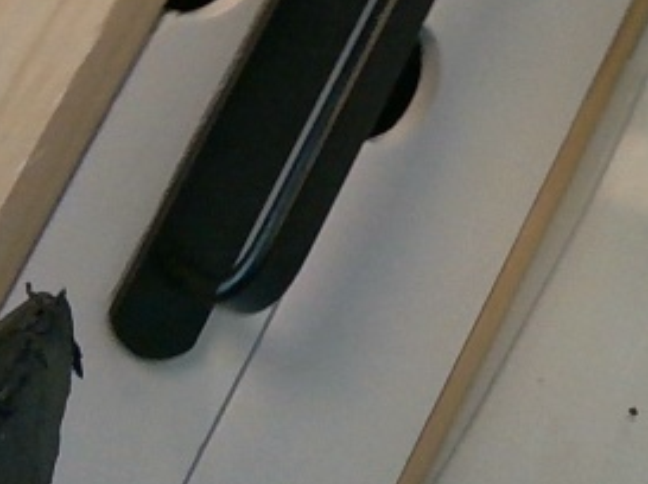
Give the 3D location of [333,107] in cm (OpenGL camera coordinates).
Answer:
(0.2, 3.2, -22.3)

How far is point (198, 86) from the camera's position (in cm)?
23.3

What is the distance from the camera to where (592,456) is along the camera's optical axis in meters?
0.332

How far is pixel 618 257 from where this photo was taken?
1.137ft

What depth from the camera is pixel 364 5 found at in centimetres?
22.4

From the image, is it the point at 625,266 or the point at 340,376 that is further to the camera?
the point at 625,266

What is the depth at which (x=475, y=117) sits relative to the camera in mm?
311

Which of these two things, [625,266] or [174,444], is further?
[625,266]

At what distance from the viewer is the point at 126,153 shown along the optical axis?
8.91 inches

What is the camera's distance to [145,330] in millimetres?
243

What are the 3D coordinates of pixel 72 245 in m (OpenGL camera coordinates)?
(-0.059, 0.000, -0.226)

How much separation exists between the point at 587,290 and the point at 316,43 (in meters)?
0.170

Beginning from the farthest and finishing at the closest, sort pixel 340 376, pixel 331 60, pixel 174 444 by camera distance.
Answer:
pixel 340 376
pixel 174 444
pixel 331 60

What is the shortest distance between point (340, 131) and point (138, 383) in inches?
3.35

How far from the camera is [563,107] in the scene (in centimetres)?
34.5

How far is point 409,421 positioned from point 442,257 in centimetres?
6.2

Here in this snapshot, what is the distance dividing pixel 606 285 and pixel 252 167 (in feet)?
0.562

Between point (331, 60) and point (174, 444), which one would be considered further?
point (174, 444)

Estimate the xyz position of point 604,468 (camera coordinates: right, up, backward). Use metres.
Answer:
(0.096, -0.077, -0.328)

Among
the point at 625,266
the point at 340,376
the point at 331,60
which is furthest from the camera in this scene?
the point at 625,266

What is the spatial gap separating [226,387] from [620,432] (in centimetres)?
14.2

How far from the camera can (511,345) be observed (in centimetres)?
36.2

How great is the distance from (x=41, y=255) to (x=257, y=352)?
7.7 centimetres
